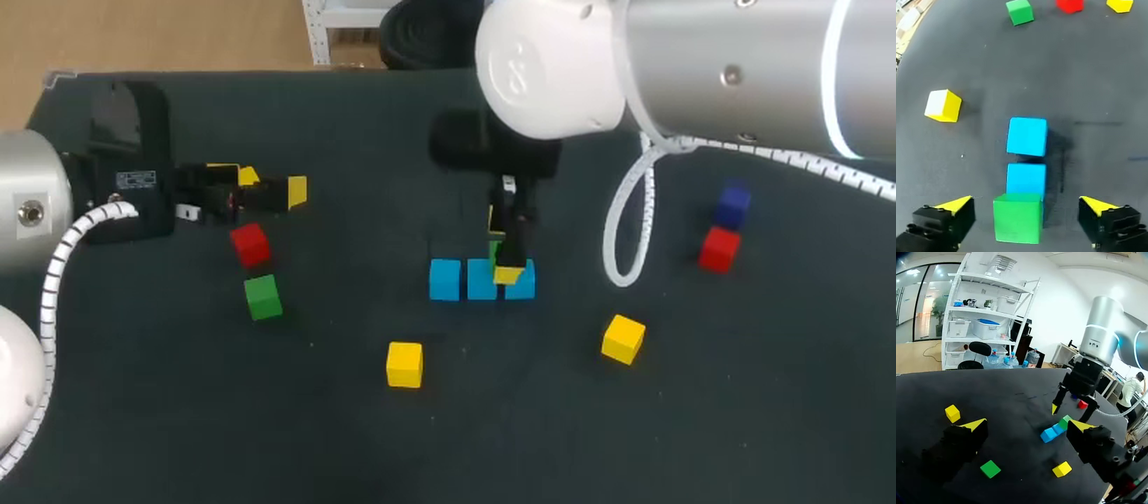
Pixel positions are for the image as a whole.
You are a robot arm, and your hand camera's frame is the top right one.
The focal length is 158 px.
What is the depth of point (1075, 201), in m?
0.14
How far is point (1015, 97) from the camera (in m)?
0.17
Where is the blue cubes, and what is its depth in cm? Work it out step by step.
Position in the image: (1026, 136)
Edges: (1008, 134), (1046, 138)
Size in the image = √((1046 − 1008)² + (138 − 134)²) = 38 px
True size ≈ 3.1 cm
Depth = focal length × true size ÷ size in the image = 158 × 3.1 ÷ 38 = 12.9 cm
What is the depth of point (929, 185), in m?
0.17
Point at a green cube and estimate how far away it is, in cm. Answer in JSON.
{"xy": [1019, 218], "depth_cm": 9.1}
